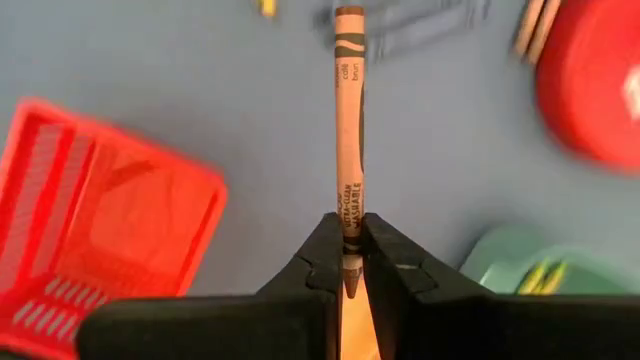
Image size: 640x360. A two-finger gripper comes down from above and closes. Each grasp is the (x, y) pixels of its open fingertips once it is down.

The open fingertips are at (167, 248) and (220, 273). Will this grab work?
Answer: Yes

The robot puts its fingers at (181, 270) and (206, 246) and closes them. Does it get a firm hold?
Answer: No

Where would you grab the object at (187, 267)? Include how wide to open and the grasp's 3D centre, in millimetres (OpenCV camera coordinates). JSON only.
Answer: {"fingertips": [[159, 243], [230, 268]], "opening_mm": 55, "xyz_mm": [-92, 56, 242]}

